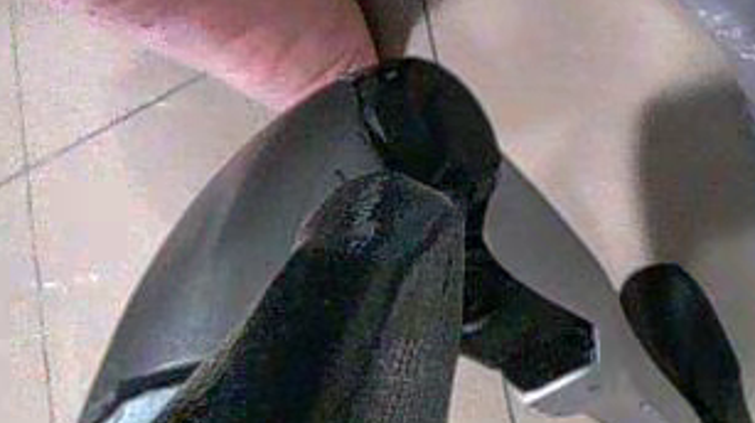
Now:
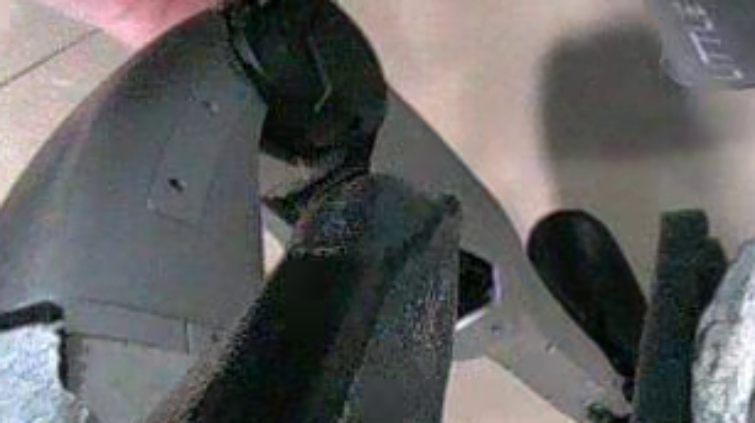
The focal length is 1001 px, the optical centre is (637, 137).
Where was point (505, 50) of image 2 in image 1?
[596, 110]
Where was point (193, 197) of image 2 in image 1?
hidden
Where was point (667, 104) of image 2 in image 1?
[754, 171]
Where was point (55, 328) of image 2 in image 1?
hidden
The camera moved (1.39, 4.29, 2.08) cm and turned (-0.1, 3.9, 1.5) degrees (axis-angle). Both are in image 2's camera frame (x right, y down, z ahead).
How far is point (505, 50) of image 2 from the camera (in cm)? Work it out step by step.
In image 1: (596, 110)
Lens distortion: small
Without the rotation = (596, 110) rotated by (0.1, -3.9, -1.5) degrees = (527, 110)
Parallax in y = 110 - 50 = 60 px
Pixels from centre = 110 - 137 = -27 px
Depth = (focal length · move down - pixels from centre · move ahead) / parallax = (1001 · 4.29 - (-27) · 2.08) / 60 = (4294.29 - (-56.16)) / 60 = 4350.45 / 60 = 72.5 cm
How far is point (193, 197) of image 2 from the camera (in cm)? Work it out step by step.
In image 1: hidden, so can't triangulate
Depth by eye ≈ 36.8 cm
